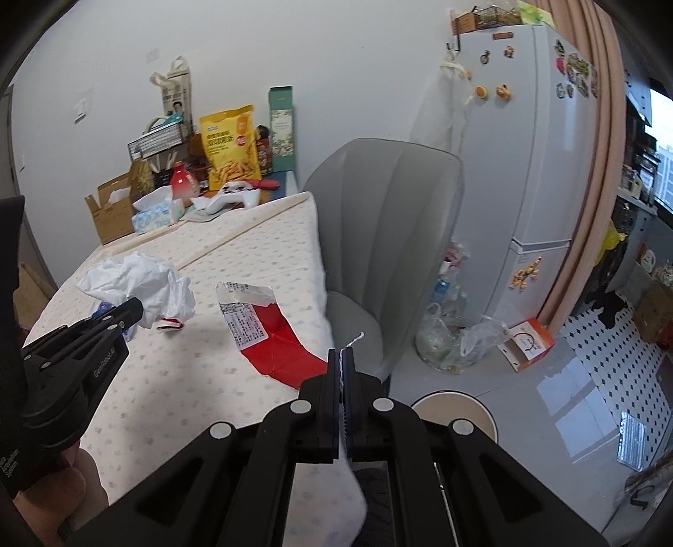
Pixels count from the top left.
Checking: how far is the spot at <360, 143> from my camera right now?
[A] 25.4 inches
[B] 11.7 inches
Answer: [A]
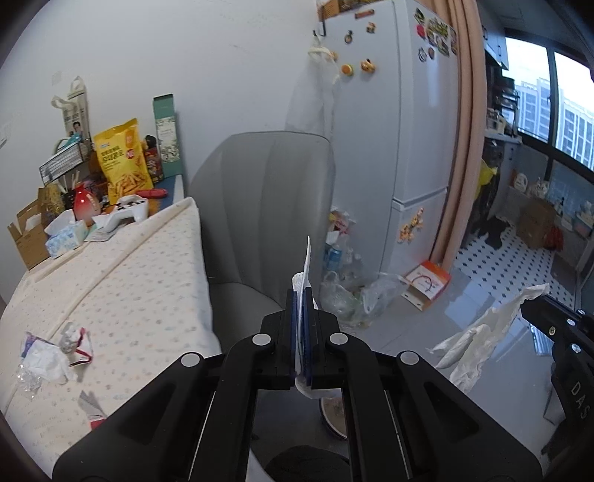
Checking: how far is the spot at <450, 209> from my camera right now?
[A] 14.5 inches
[B] 40.5 inches
[C] 24.3 inches
Answer: [B]
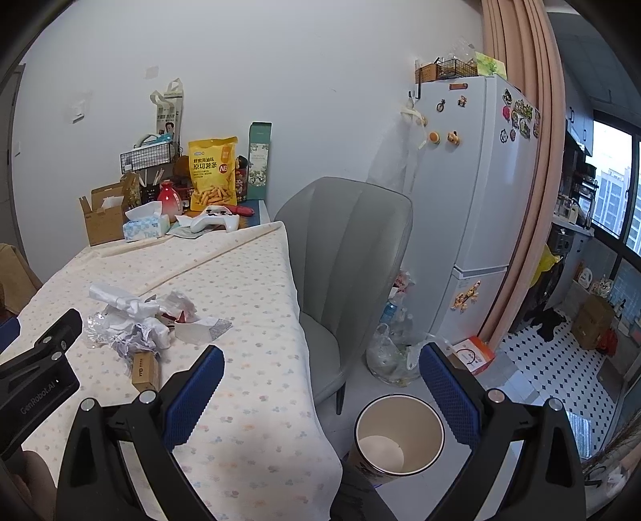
Checking: how far is the spot at <173, 394> from my camera right now?
[A] 2.7 inches
[B] 5.2 inches
[C] 0.7 inches
[D] 1.4 inches
Answer: [A]
